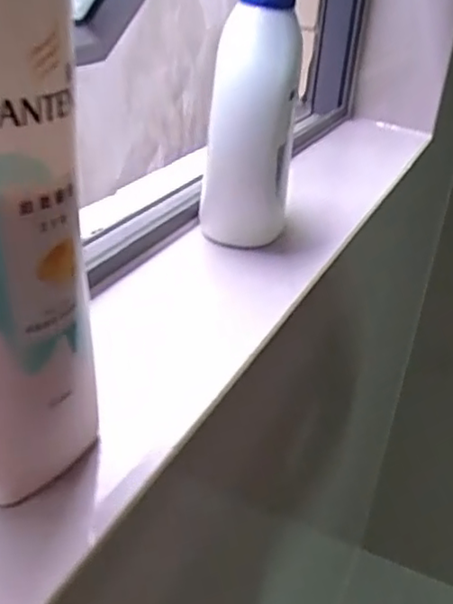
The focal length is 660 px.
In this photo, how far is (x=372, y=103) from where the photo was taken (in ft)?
2.716

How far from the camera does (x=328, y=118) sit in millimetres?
776

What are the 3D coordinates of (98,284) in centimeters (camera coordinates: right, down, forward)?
(-7.8, -1.0, 41.0)

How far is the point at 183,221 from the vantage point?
18.92 inches

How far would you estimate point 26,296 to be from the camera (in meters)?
0.223

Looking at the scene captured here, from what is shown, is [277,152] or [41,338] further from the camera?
[277,152]

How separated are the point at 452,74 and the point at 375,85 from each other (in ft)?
0.310

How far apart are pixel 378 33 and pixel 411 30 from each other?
56 millimetres

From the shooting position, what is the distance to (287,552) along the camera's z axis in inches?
56.99

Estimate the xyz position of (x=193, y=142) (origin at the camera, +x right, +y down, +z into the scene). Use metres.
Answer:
(-0.104, -0.502, 2.101)

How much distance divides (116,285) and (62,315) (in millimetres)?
178

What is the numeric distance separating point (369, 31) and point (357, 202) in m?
0.201

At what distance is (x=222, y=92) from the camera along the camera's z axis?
1.411 feet

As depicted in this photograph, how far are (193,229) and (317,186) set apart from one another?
26.9cm

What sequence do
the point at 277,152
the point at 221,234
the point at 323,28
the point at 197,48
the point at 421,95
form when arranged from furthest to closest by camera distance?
the point at 197,48, the point at 421,95, the point at 323,28, the point at 221,234, the point at 277,152

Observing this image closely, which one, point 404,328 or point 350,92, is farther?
point 404,328

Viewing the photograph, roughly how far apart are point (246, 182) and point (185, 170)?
23.3 centimetres

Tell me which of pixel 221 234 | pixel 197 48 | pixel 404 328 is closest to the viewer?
pixel 221 234

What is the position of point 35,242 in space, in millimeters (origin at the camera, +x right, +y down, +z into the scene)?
(-61, -19, 215)

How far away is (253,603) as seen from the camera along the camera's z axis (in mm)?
1319

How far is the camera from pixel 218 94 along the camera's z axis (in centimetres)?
42.9

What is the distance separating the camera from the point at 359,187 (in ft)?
2.533

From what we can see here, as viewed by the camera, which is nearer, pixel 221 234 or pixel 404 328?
pixel 221 234
